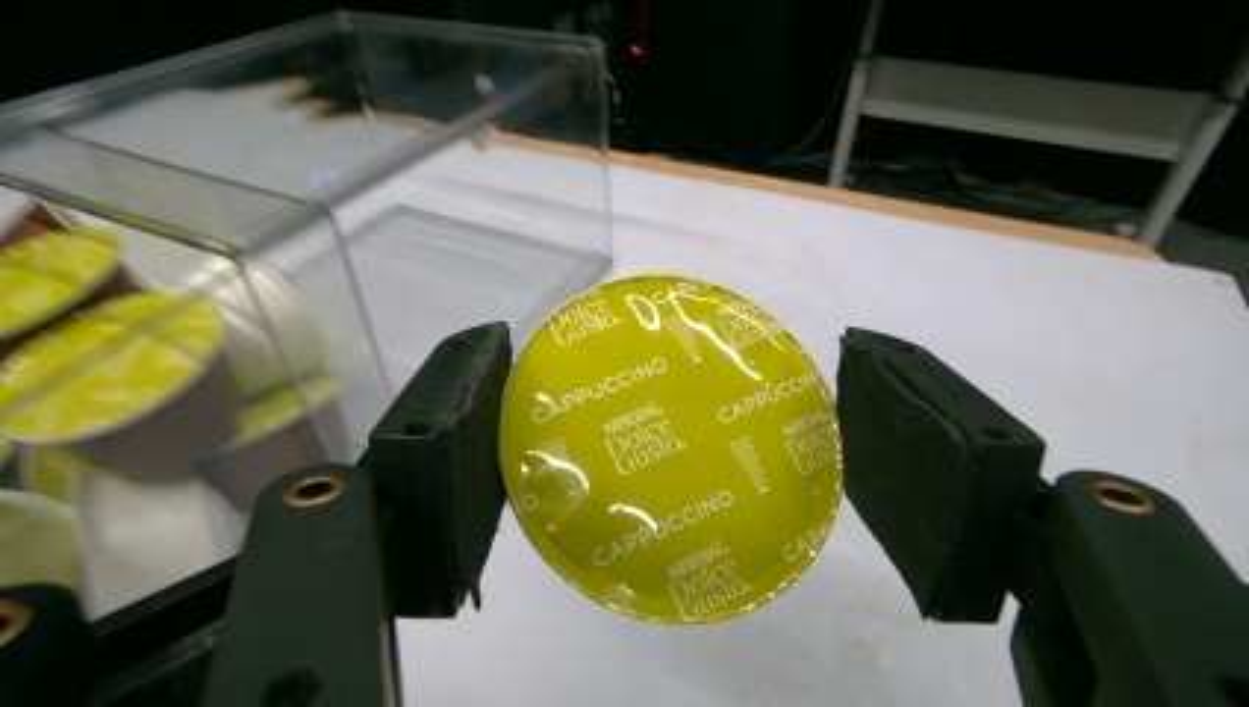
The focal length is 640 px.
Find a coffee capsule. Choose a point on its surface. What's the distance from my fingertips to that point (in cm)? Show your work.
Where the fingertips would meet: at (673, 390), depth ≈ 11.2 cm
Coffee capsule: at (670, 446), depth ≈ 8.5 cm
Ahead = object depth - fingertip depth = 8.5 - 11.2 = -2.7 cm
Right of the fingertips ≈ -0.3 cm
Down from the fingertips ≈ 0.6 cm
Total distance = √(ahead² + right² + down²) = √((-2.7)² + (-0.3)² + 0.6²) = 2.8 cm
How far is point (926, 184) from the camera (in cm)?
192.8
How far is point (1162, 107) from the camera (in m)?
1.494
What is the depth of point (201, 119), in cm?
27.4
